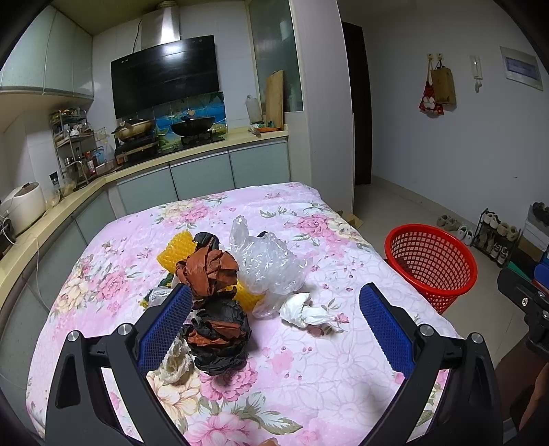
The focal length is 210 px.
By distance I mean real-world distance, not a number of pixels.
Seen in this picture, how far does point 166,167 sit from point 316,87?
0.934 metres

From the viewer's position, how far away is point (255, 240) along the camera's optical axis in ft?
0.839

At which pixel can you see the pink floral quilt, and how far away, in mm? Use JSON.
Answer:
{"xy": [309, 377], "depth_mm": 164}

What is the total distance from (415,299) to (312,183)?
1.002 meters

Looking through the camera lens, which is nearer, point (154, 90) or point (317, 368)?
point (317, 368)

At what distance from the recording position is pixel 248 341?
0.694 ft

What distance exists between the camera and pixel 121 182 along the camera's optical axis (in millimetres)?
991

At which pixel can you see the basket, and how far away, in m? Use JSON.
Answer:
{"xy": [429, 261], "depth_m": 0.393}

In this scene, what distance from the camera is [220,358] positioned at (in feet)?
0.588

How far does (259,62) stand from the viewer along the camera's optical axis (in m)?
1.307

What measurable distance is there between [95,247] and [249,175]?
100.4 cm

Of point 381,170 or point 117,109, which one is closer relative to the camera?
point 117,109

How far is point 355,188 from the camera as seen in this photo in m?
2.280

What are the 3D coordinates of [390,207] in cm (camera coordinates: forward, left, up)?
(181.8, -113.2, 20.0)

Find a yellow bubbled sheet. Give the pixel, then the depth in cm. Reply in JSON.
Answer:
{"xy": [175, 252], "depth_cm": 26.3}

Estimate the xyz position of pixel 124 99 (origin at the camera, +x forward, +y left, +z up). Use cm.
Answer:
(105.4, 110.8, 95.3)

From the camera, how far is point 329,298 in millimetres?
247

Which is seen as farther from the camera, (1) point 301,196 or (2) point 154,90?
(2) point 154,90

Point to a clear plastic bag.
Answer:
(268, 264)

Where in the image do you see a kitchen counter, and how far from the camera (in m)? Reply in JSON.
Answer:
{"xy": [192, 151], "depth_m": 1.092}

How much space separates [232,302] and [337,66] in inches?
48.62

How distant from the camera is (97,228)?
0.800 m

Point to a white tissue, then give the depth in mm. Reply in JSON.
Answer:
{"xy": [305, 310], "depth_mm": 215}
